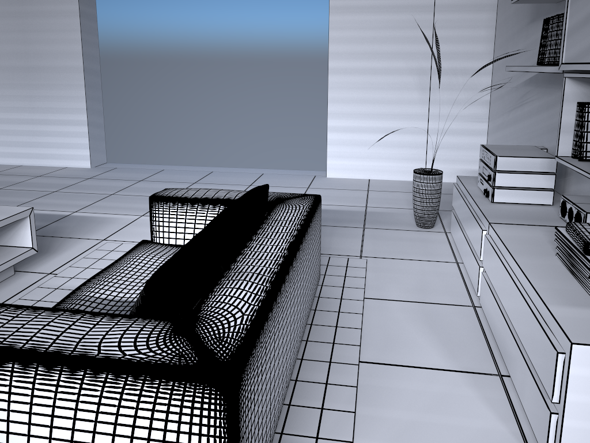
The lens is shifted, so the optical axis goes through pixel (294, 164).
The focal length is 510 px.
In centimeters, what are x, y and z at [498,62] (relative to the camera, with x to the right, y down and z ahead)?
(197, -99, 492)

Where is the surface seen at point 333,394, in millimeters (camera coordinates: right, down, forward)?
(144, 863, 1909)

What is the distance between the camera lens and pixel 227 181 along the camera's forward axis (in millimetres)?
5430

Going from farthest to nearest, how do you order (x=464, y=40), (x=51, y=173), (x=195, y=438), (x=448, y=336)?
(x=51, y=173) > (x=464, y=40) > (x=448, y=336) > (x=195, y=438)

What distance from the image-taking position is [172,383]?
114 cm

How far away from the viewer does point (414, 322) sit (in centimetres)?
246

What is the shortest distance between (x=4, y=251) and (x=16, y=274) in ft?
0.52

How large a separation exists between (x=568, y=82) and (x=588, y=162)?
0.38 meters

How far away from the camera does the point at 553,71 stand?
2.48 m

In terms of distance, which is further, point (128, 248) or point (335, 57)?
point (335, 57)

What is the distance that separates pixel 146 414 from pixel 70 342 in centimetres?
26

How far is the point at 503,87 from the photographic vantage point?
15.3 ft

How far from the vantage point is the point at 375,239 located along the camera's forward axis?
11.9 ft

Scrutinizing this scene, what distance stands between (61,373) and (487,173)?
2526 mm

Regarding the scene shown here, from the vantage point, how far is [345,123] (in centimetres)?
549

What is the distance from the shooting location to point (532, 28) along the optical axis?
12.6 feet

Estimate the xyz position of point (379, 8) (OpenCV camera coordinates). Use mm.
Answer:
(872, -1605, 5209)

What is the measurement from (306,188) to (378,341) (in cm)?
292

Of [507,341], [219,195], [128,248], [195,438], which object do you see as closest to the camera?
[195,438]

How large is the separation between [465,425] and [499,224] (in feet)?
3.49

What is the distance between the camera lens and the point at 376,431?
1.72 metres

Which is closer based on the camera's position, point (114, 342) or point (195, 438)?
point (195, 438)

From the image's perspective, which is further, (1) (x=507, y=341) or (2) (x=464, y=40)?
(2) (x=464, y=40)
